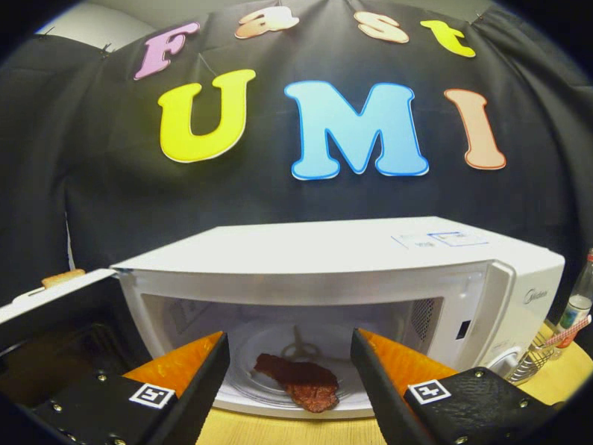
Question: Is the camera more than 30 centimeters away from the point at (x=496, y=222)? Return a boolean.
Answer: true

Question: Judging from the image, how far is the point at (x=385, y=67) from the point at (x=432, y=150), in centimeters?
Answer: 30.2 centimeters

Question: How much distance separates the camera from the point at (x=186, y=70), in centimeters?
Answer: 57.5 centimeters

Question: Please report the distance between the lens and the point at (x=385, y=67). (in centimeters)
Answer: 51.3 centimeters

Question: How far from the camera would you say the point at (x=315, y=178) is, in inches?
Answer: 22.1 inches

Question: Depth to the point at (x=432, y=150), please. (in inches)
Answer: 20.3 inches

